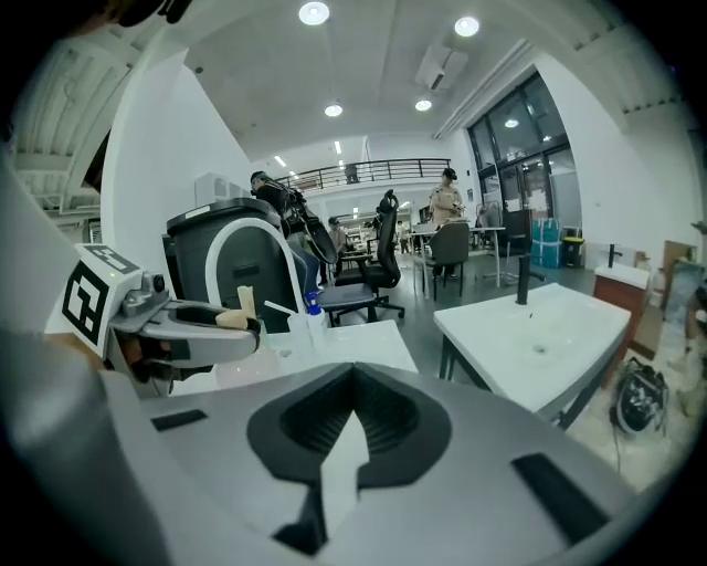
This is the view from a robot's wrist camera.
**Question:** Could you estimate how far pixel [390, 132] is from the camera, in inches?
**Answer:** 170.1 inches

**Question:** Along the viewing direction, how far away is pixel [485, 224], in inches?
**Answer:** 151.5 inches

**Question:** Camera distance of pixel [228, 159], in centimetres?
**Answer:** 178.3 centimetres

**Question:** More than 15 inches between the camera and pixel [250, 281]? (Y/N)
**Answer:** Y

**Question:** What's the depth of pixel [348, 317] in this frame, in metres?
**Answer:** 1.601 metres

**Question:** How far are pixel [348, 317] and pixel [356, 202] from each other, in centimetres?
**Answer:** 472.7 centimetres

